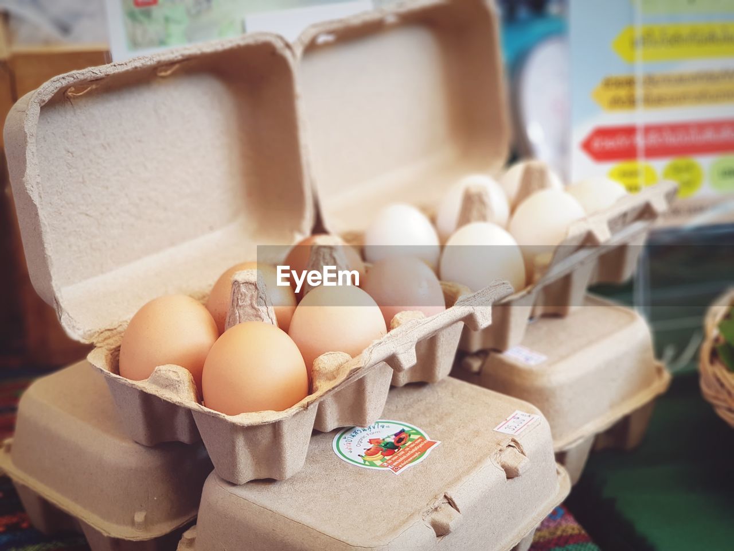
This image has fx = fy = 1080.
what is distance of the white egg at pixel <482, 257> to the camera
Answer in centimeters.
55.4 centimeters

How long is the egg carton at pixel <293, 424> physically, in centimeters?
16.2 centimeters

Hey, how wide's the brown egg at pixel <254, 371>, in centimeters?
4.4 centimeters

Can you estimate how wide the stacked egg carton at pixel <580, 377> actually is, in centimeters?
11.1 centimeters

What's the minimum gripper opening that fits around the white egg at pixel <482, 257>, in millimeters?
42 millimeters

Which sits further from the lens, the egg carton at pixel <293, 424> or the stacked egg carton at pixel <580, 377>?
The stacked egg carton

